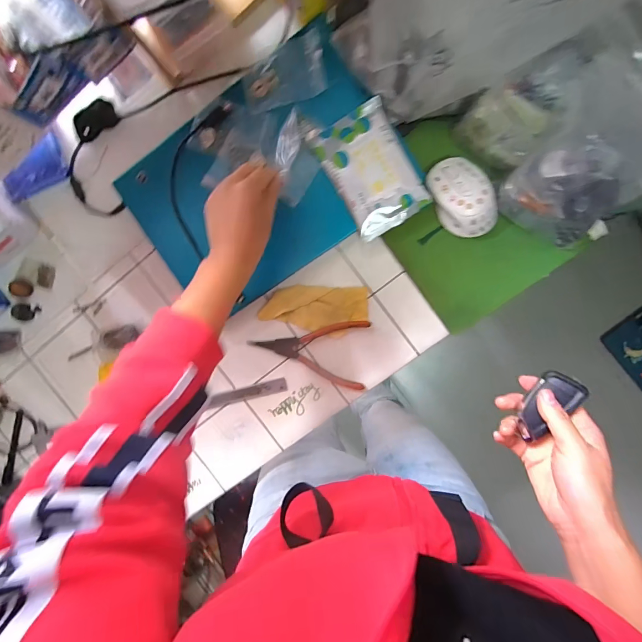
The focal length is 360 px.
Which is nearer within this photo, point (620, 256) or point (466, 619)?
point (466, 619)

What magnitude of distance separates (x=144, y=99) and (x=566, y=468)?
2.035ft

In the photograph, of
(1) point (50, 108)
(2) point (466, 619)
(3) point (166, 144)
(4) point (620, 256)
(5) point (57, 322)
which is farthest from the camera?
(4) point (620, 256)

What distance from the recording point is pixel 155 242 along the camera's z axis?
0.483 m

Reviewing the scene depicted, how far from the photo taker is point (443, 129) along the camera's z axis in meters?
0.457

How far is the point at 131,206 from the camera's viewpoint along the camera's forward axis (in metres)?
0.479

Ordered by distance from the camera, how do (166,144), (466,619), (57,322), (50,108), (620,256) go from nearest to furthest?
(466,619)
(50,108)
(166,144)
(57,322)
(620,256)

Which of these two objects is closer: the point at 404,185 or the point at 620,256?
the point at 404,185

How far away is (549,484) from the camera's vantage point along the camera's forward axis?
12.63 inches

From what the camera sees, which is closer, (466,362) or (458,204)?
(458,204)

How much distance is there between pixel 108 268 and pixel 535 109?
573 mm

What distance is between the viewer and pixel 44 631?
0.472ft

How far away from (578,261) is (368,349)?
38.52 inches

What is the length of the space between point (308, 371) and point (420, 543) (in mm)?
249

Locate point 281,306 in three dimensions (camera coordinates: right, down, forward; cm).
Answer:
(-5.6, -2.1, 50.1)

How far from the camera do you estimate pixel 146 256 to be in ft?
1.679

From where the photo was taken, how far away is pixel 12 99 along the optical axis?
350 millimetres

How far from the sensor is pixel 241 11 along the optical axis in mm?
442

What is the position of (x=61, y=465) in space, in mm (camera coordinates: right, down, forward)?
(-144, 80, 195)

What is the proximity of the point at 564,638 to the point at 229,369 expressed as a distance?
428 millimetres

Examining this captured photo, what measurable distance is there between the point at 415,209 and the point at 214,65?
12.94 inches

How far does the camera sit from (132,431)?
0.751ft

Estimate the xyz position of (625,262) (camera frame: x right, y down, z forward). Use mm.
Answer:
(913, -174, 1106)
